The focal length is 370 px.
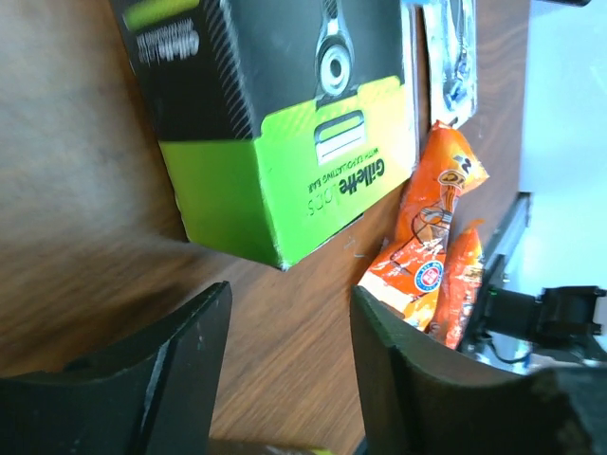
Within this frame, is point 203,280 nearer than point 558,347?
Yes

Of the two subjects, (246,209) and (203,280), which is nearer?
(246,209)

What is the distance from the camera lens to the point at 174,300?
153 mm

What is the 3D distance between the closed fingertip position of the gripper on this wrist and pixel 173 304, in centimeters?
4.9

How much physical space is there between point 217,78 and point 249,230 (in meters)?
0.048

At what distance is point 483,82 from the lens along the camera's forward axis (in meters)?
0.413

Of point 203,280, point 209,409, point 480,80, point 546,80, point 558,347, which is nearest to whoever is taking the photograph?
point 209,409

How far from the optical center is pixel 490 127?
0.462m

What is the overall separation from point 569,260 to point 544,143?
239 millimetres

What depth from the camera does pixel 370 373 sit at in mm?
99

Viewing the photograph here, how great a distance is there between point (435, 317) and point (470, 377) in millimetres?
333

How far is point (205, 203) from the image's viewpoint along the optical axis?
0.431ft

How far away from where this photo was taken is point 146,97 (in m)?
0.126

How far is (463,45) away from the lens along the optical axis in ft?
1.084

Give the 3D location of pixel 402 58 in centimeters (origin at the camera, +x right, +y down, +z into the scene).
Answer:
(4.1, -7.6, 16.2)

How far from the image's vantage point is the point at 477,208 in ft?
1.533

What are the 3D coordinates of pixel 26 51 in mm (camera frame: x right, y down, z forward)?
(-80, -51, 104)

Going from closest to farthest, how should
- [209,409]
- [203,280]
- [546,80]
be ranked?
[209,409] < [203,280] < [546,80]

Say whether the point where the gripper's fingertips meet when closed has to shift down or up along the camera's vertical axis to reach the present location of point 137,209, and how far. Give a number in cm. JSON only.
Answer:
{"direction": "up", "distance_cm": 3.2}

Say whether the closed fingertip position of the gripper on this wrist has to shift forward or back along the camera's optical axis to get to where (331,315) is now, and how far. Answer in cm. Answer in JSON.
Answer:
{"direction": "forward", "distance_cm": 9.7}

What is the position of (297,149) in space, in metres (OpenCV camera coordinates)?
(-0.004, -0.026, 0.120)

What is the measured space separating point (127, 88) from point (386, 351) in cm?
11.8

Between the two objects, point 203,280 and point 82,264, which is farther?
point 203,280

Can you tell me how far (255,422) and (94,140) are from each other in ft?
0.537

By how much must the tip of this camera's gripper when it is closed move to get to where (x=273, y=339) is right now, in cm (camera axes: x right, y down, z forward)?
(-1.2, 3.6, 5.6)

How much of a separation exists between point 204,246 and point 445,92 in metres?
0.266

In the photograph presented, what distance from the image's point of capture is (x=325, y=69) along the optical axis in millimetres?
125
